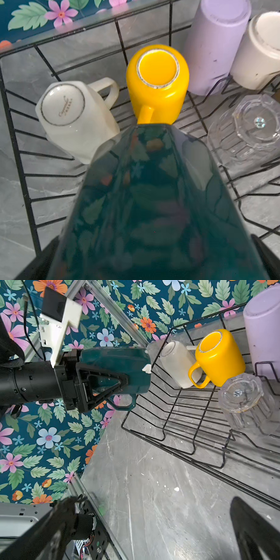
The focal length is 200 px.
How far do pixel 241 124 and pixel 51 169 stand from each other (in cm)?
29.4

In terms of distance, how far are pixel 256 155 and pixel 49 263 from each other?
0.796ft

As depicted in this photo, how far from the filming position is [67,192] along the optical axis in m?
0.34

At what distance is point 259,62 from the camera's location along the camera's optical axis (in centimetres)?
27.6

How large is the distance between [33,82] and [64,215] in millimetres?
231

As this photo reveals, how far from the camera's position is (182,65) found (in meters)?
0.24

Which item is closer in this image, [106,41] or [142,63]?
[142,63]

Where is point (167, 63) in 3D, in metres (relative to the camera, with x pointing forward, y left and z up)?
(0.242, -0.033, 0.088)

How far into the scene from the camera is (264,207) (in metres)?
0.31

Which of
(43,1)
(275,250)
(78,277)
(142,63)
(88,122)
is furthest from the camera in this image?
(43,1)

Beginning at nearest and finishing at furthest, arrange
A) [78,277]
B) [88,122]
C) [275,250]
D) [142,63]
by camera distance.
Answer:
[78,277] < [88,122] < [142,63] < [275,250]

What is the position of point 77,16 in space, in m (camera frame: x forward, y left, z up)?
(0.438, 0.131, 0.248)

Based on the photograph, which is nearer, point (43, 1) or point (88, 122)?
point (88, 122)

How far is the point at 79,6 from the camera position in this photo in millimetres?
424

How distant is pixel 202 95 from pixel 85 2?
304 mm

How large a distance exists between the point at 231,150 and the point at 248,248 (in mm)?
223

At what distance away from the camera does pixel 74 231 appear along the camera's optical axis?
0.07m

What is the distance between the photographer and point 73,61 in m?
0.40

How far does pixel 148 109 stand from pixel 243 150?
0.13m

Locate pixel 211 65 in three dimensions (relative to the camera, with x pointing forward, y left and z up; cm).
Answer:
(26.8, -9.9, 9.6)

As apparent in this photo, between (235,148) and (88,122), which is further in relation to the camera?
(235,148)

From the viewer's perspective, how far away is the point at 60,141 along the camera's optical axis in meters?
0.23

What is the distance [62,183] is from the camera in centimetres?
34.0
